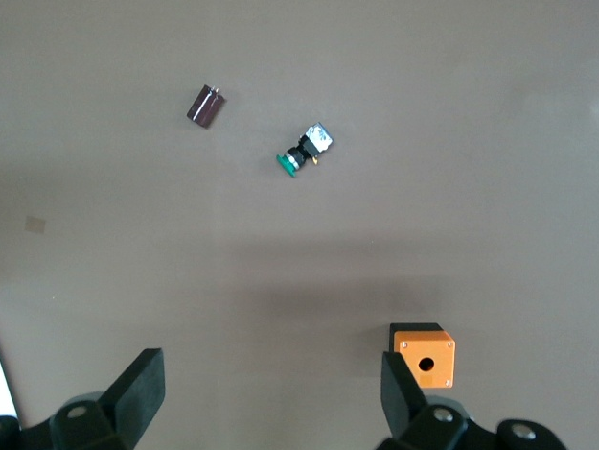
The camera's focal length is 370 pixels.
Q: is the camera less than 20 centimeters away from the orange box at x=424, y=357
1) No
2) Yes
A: 1
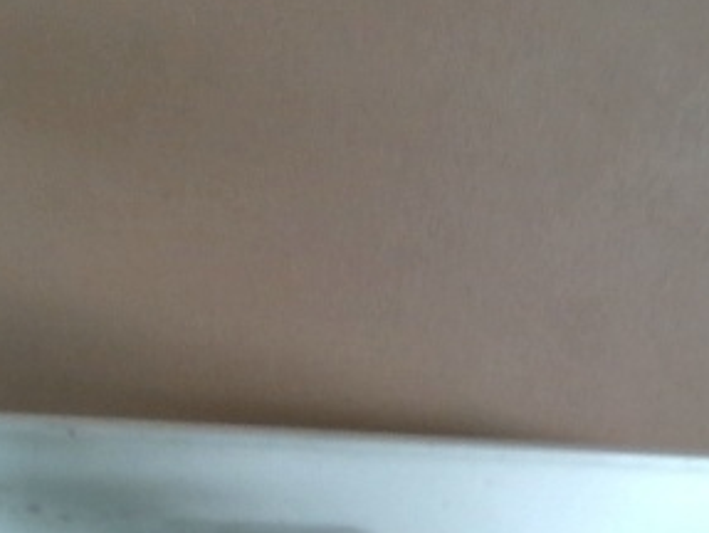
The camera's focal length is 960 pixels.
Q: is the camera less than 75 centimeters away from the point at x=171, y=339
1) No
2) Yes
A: 2
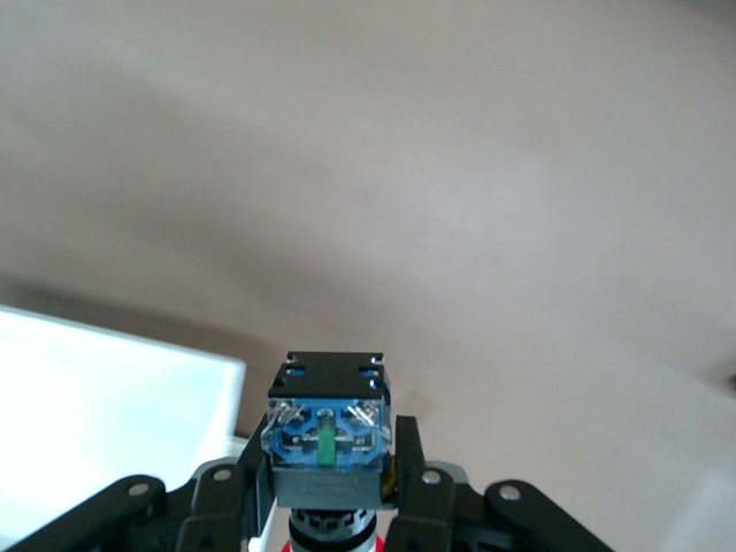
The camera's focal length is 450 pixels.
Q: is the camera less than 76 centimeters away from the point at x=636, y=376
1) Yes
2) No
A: 1
